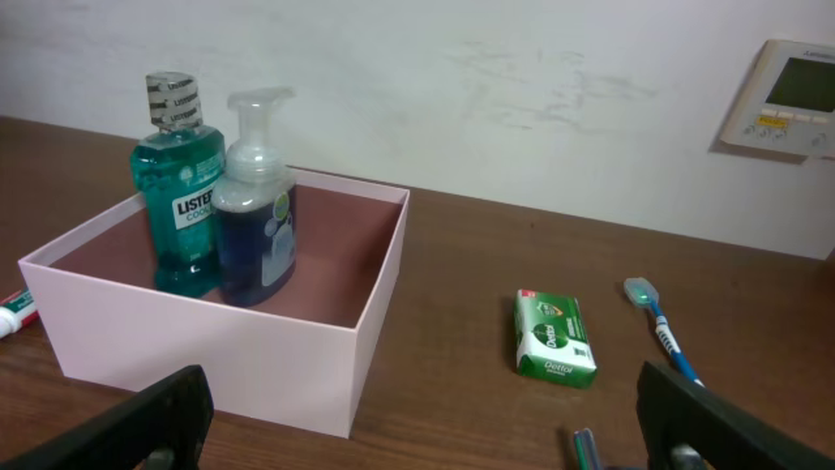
The correct sideways move for the gripper to line up with the blue bottle located at column 253, row 197 is to the left.
The sideways direction that takes the gripper toward the teal mouthwash bottle located at column 178, row 156 is left.
